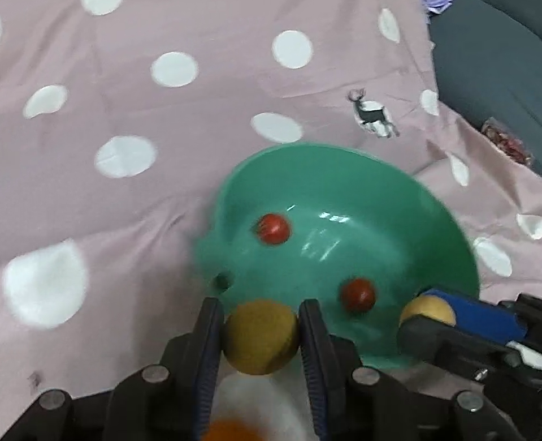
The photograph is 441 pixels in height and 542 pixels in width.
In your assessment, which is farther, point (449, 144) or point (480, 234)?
point (449, 144)

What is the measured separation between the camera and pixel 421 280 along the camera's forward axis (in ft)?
0.97

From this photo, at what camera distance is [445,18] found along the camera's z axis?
0.66 m

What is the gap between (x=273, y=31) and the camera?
1.724 feet

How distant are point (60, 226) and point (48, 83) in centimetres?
27.7

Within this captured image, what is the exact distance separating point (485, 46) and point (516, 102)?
6.37 inches

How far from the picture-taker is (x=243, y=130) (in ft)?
1.42

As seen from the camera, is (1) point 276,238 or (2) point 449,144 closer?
(1) point 276,238

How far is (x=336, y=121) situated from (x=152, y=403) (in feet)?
1.67

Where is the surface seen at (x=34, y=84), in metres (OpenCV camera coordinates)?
(-0.346, -0.200, 0.393)

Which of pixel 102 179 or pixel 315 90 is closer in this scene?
pixel 102 179

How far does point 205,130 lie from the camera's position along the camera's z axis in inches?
16.32

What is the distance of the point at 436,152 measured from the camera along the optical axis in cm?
55.3

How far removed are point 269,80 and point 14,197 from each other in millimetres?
408

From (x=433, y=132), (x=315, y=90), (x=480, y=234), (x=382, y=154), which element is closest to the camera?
(x=480, y=234)

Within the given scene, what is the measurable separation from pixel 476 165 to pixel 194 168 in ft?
1.74

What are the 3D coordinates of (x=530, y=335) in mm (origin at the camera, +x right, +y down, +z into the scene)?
(131, 58, 131)

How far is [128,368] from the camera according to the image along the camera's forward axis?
20.5cm

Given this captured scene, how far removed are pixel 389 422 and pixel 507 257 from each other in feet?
1.51

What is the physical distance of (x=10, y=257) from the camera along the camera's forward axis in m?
0.23

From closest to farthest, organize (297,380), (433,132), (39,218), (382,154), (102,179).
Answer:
(297,380) → (39,218) → (102,179) → (382,154) → (433,132)

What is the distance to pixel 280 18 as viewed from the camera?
52.4 cm

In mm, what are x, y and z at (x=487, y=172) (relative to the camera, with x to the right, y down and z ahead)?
(417, -93, 569)
